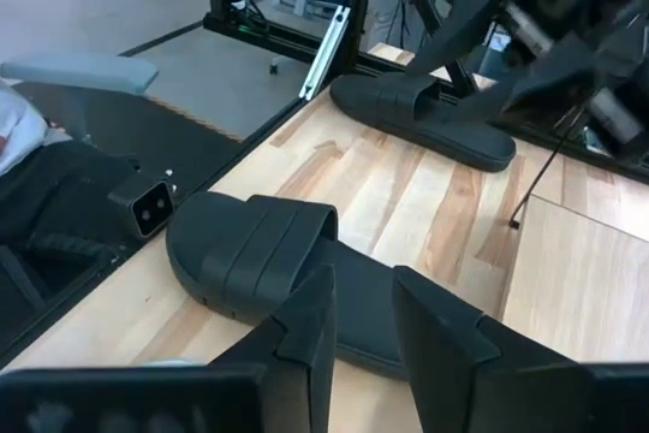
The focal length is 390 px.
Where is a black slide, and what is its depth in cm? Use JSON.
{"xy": [392, 101], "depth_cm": 53.0}
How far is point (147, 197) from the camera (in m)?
0.336
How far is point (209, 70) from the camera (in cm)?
232.9
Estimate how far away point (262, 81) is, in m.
2.325
